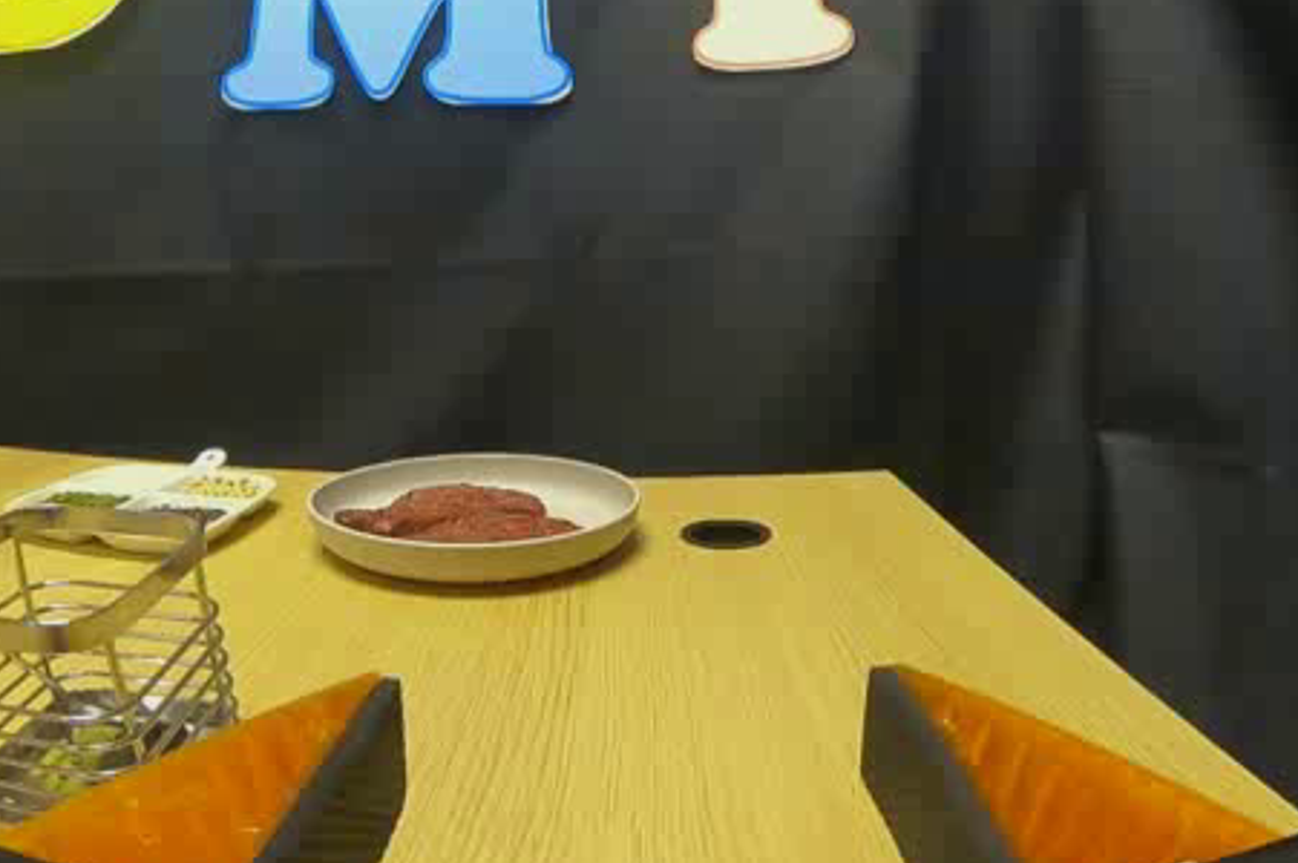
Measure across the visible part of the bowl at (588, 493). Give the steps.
Physical span ≈ 19.1 cm
Edges: (312, 519), (634, 519)
Span in pixels = 634 - 312 = 322 px
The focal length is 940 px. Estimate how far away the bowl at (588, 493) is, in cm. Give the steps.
Distance = focal length × physical span / span in pixels = 940 × 19.1 / 322 = 55.8 cm
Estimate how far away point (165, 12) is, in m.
0.827
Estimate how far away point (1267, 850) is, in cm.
6.7
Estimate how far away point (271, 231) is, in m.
0.843
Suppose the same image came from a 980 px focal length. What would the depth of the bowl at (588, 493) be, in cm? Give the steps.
Distance = focal length × physical span / span in pixels = 980 × 19.1 / 322 = 58.1 cm
